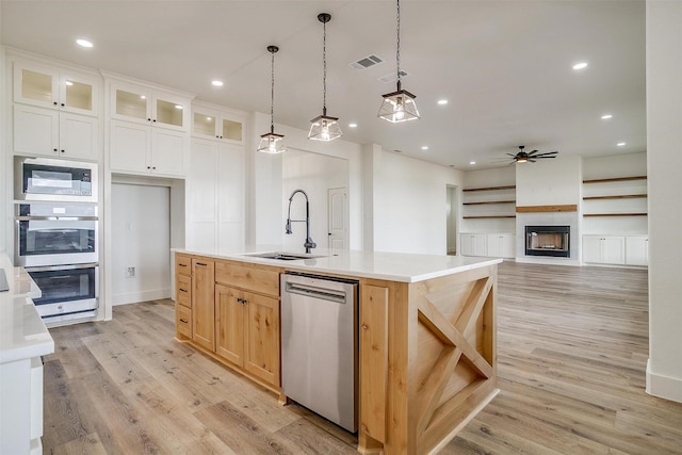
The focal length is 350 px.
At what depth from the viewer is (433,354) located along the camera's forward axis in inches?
73.3

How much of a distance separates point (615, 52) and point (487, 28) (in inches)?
63.9

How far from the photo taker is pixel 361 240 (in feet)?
26.2

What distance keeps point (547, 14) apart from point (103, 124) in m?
4.86

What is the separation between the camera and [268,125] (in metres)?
5.94

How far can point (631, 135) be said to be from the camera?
7.10 m

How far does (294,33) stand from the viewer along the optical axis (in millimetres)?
3354

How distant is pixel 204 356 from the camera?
118 inches

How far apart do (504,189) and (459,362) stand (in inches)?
396

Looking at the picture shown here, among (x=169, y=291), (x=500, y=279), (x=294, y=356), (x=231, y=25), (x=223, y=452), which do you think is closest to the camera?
(x=223, y=452)

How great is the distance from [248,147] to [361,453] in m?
5.04

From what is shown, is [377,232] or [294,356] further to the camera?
[377,232]

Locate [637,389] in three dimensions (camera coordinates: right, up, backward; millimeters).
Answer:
(2033, -1110, -2363)

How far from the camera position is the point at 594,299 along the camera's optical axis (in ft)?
16.4

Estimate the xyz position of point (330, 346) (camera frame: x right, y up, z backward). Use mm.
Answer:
(-55, -651, -1883)

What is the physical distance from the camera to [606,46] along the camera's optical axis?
11.7 ft

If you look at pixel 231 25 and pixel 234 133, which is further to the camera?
pixel 234 133

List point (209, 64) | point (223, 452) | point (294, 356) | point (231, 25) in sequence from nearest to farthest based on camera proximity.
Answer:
point (223, 452) < point (294, 356) < point (231, 25) < point (209, 64)

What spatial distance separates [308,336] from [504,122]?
19.0 feet

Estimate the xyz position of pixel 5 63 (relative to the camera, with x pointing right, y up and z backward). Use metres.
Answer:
(-3.50, 1.71, -3.60)

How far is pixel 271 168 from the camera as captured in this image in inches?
234

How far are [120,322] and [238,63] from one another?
3316 millimetres

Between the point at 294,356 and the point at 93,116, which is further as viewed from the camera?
the point at 93,116
